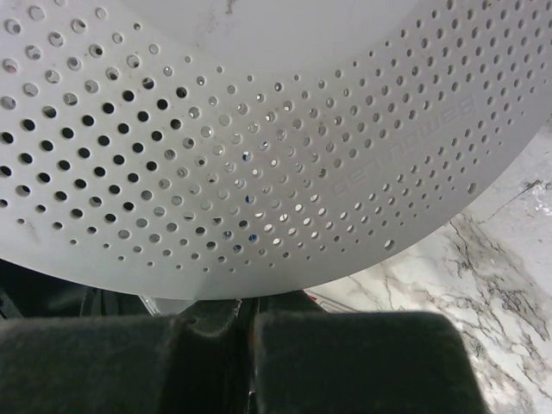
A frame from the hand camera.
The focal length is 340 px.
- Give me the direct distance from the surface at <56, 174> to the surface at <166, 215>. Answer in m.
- Best guess: 0.023 m.
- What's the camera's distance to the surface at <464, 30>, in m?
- Depth: 0.079 m.
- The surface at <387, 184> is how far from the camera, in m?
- 0.090 m or so.
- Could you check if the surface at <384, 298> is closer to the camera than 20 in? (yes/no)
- Yes
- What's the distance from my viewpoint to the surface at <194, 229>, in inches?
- About 3.1 in.
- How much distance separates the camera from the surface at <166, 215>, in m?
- Around 0.076 m.
